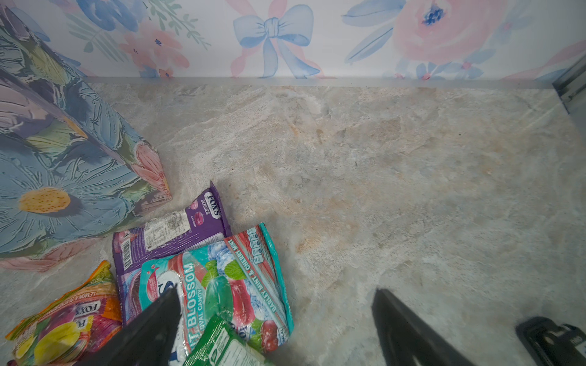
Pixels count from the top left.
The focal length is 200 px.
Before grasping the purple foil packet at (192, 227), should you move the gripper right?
nope
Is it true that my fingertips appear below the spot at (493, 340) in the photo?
Nope.
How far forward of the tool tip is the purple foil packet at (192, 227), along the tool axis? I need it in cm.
15.6 cm forward.
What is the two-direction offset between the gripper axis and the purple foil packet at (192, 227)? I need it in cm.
10.9 cm left, then 8.3 cm down.
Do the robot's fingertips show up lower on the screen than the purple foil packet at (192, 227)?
Yep.
